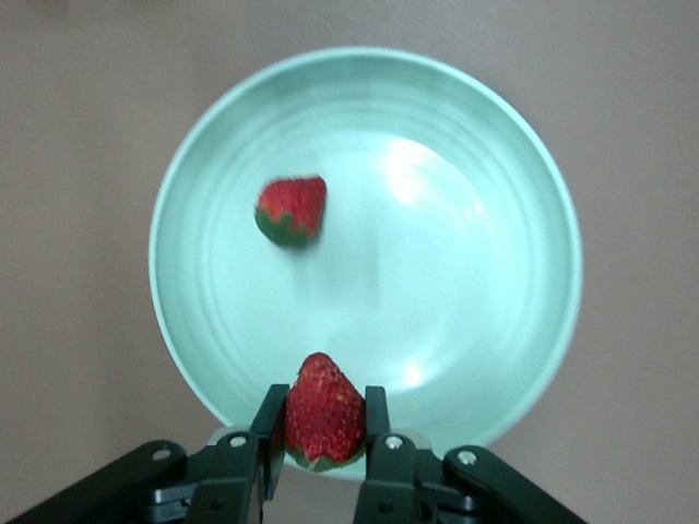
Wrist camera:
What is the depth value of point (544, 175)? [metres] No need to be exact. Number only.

0.18

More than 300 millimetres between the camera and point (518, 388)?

no

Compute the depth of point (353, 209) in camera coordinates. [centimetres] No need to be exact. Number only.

21

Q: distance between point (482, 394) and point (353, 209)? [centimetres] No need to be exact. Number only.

11

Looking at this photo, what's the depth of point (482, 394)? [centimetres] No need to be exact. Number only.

21

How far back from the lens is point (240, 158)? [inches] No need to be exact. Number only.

8

